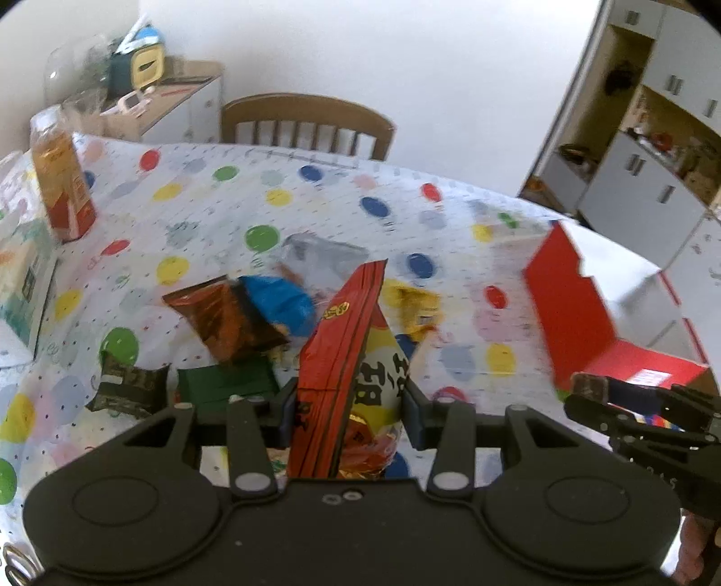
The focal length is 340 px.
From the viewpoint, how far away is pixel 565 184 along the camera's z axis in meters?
2.323

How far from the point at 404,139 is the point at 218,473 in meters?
1.238

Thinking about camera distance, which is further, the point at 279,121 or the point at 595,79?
the point at 595,79

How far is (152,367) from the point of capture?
0.852ft

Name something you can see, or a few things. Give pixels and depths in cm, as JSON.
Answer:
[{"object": "red snack bag", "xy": [342, 360], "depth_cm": 12.4}, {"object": "red box", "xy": [581, 310], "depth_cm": 31.9}]

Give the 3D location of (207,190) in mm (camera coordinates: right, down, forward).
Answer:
(-216, -172, 440)

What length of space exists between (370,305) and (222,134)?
2.647ft

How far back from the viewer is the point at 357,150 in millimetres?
843

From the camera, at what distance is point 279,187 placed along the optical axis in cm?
47.3

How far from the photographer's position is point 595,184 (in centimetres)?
195.6

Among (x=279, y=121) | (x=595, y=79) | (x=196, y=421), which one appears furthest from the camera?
(x=595, y=79)

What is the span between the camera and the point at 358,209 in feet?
1.550

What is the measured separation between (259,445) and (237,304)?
0.209 metres

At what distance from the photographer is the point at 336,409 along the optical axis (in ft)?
0.363

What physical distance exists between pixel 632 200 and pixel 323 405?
99.92 inches

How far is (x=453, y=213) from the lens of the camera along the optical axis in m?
0.522

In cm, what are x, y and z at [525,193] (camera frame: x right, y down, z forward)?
(145.6, -97.6, 249.4)

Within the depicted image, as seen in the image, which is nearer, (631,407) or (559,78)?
(631,407)
